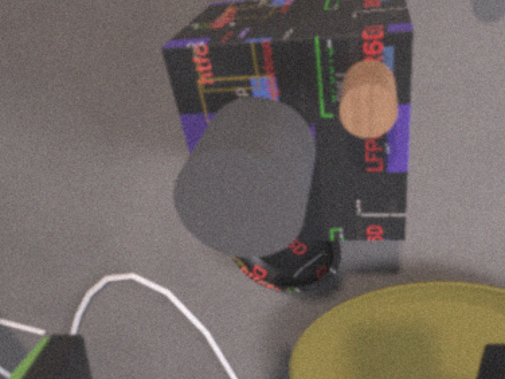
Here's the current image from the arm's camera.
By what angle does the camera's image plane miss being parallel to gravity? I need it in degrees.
54
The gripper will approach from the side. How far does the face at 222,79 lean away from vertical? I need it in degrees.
90
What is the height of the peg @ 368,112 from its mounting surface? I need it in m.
0.023
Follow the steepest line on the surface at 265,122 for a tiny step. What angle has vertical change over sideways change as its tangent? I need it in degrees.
90
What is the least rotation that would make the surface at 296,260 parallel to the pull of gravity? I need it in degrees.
90
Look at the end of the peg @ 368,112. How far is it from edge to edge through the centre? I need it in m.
0.019
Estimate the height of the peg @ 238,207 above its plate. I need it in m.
0.042
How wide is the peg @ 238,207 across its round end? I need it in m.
0.046
